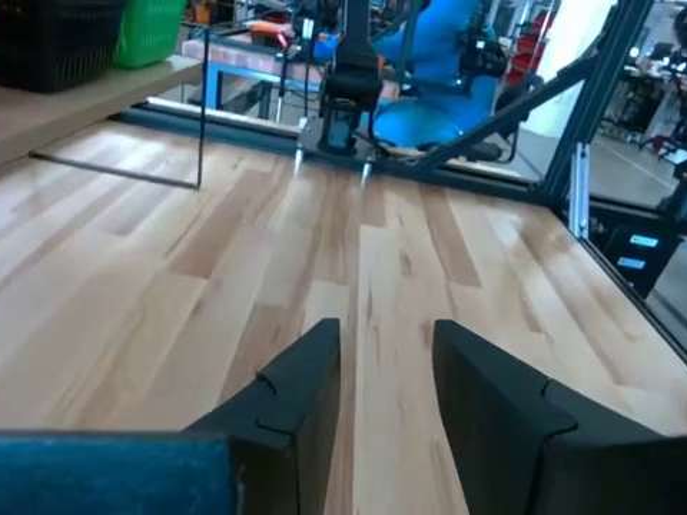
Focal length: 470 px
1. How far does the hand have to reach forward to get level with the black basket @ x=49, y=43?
197mm
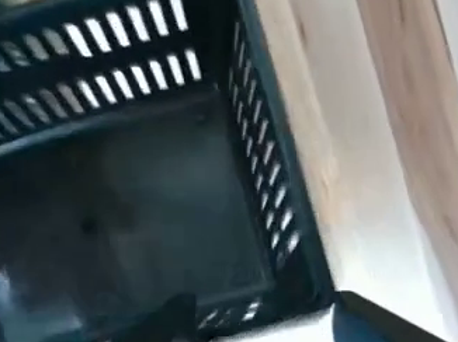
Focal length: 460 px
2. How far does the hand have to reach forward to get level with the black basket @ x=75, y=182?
138mm
